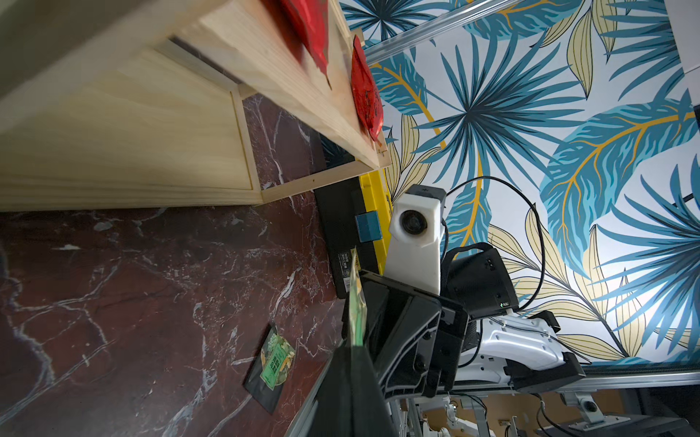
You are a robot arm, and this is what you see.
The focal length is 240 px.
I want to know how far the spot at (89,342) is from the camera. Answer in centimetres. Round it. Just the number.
18
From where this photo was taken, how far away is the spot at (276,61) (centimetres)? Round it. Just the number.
9
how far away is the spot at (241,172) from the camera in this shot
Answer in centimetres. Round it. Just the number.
36
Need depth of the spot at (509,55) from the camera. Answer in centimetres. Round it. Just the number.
70
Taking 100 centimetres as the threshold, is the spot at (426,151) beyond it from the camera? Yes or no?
no
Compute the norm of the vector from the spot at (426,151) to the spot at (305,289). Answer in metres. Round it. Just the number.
0.55
